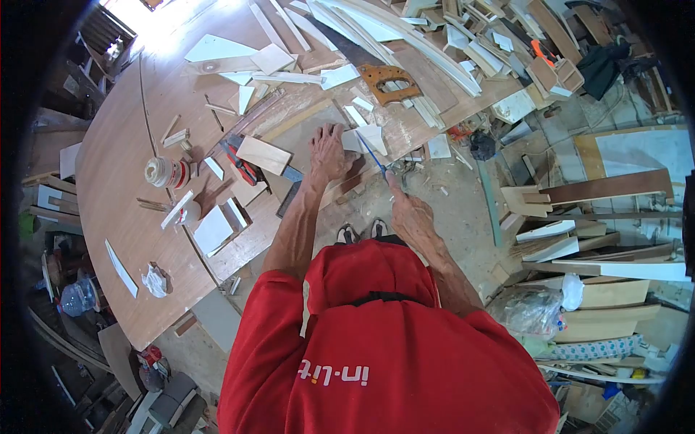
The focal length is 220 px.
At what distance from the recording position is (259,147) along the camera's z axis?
1.559 feet

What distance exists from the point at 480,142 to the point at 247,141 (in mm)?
1399

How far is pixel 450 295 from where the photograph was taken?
1.188 feet

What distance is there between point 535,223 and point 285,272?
5.572 ft

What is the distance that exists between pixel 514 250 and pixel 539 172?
63.8 cm

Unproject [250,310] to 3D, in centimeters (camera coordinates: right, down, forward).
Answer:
(-14.7, 11.6, 25.9)

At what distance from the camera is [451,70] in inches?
19.56

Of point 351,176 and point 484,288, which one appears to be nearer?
point 351,176

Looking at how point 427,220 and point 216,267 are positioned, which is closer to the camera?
point 427,220

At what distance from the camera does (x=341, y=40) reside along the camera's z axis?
0.47 meters

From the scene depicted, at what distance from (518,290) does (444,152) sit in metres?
1.16

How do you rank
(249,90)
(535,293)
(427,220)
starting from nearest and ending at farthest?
(427,220) < (249,90) < (535,293)

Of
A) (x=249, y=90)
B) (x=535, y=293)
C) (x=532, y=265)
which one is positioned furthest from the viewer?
(x=532, y=265)

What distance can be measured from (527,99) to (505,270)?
4.342ft

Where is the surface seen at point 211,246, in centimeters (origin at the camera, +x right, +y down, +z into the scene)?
(-37.6, 5.6, 47.4)

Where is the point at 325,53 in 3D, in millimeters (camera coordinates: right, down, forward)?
(-97, -488, 492)

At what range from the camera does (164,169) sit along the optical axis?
378 millimetres

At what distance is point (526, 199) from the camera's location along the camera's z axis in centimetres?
116.0

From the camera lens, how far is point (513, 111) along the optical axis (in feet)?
1.81

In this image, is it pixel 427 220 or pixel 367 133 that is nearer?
pixel 427 220

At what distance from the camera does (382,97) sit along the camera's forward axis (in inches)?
19.49

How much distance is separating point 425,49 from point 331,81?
306 millimetres

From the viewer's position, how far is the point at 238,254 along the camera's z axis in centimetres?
51.7
